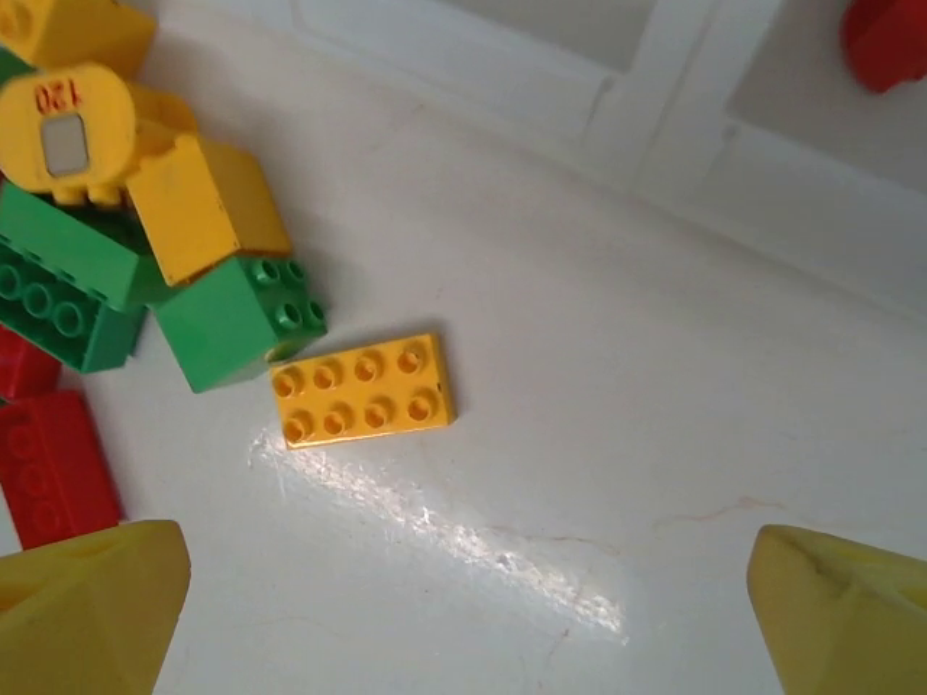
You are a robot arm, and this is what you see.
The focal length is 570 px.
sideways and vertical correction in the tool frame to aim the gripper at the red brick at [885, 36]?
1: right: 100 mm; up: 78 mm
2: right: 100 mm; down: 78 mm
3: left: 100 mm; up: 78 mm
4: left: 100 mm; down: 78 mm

1

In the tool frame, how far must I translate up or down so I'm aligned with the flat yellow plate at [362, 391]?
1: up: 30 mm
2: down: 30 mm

2

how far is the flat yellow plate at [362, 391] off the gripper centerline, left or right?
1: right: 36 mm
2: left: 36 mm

2

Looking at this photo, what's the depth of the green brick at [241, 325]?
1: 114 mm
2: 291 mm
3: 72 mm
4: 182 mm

4

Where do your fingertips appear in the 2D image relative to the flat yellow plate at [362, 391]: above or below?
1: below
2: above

1

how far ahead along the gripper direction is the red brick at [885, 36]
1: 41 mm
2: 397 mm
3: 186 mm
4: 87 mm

4

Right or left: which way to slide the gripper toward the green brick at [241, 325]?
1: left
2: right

1

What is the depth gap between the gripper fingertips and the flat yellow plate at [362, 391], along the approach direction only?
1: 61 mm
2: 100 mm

2

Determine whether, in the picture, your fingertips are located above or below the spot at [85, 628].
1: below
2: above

2

